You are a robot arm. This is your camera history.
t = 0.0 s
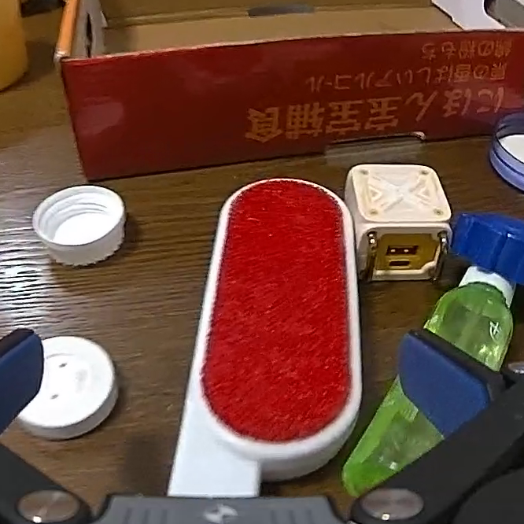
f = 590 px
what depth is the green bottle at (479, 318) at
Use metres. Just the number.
0.184
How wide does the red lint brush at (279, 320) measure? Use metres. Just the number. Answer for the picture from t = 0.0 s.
0.054
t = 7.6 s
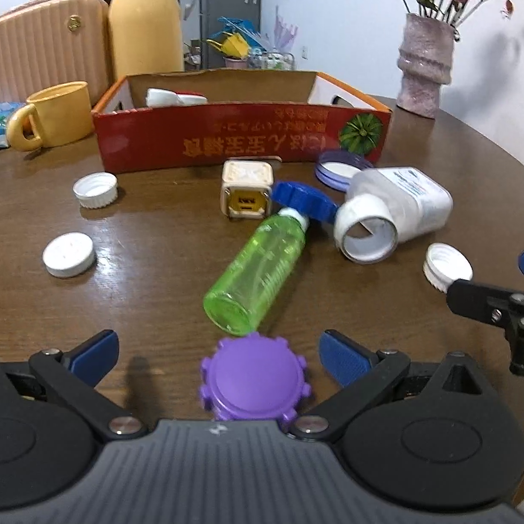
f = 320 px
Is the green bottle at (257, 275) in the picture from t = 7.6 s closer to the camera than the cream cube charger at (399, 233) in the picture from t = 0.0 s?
yep
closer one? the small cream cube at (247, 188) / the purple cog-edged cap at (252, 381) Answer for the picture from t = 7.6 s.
purple cog-edged cap
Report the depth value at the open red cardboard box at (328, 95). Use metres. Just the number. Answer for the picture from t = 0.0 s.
0.294
